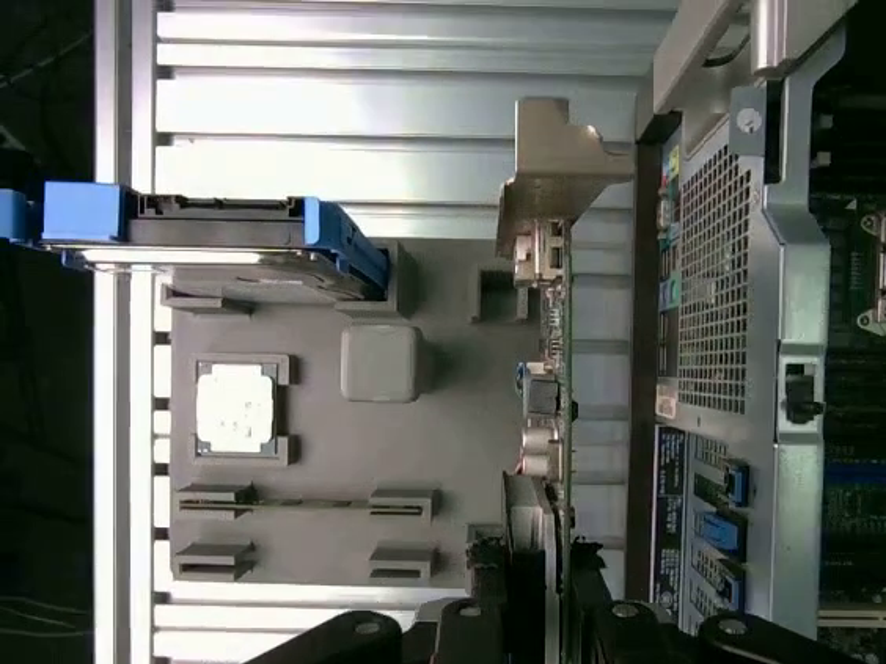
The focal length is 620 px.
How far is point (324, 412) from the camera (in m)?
0.366
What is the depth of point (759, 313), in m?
0.219
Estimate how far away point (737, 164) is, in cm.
24.1
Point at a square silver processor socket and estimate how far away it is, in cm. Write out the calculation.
Pixel: (239, 388)
Endpoints: (241, 355), (241, 462)
Apparent span = 462 - 355 = 107 px
True span ~ 6.2 cm
Distance from the camera = focal length * true span / apparent span = 620 * 6.2 / 107 = 35.9 cm
